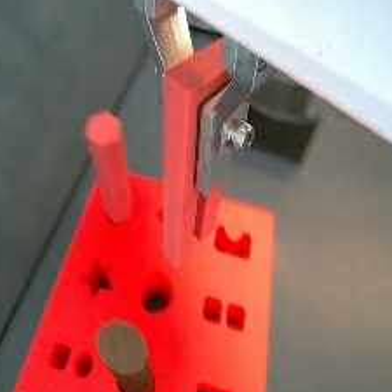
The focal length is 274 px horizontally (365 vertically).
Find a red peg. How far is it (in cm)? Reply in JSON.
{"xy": [108, 164], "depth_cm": 26.6}
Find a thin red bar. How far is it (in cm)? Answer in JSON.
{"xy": [183, 167], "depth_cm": 12.9}
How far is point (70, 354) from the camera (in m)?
0.280
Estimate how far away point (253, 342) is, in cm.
27.6
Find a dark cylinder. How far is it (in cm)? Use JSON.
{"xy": [126, 359], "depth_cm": 17.2}
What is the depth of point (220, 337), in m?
0.277
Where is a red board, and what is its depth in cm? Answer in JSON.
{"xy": [248, 325], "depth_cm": 28.3}
